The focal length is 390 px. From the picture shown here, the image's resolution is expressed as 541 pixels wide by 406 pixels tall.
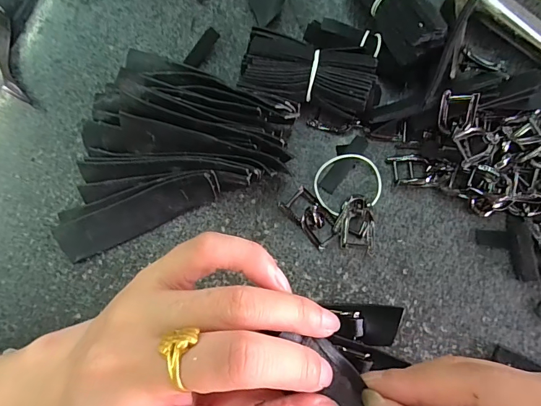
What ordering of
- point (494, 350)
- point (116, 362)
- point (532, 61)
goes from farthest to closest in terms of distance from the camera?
point (532, 61), point (494, 350), point (116, 362)

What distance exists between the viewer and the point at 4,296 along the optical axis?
0.271m

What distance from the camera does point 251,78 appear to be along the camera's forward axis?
26.4cm

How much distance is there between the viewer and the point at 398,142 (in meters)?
0.284

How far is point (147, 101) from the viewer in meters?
0.263

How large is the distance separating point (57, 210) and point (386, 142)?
0.245 metres

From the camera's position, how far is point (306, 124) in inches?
11.34

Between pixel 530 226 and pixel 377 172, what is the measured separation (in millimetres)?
110

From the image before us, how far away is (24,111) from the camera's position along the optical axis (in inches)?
11.51

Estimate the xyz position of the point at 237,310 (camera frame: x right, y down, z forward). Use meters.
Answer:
(-0.011, 0.037, 0.133)

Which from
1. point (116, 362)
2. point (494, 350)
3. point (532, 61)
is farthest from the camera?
point (532, 61)

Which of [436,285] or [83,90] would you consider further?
[83,90]

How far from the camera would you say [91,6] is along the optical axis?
307 millimetres

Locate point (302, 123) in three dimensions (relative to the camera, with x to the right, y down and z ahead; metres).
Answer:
(0.024, -0.059, 0.288)

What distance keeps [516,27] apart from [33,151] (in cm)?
37.1

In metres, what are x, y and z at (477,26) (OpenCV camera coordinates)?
(0.156, -0.133, 0.293)

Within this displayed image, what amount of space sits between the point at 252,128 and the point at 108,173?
4.11 inches

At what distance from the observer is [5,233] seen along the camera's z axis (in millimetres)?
279

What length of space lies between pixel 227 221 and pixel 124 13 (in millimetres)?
185

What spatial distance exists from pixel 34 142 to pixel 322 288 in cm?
23.8

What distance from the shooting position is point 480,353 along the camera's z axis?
0.850 ft

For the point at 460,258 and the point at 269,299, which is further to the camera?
the point at 460,258

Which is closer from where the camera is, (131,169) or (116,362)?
(116,362)
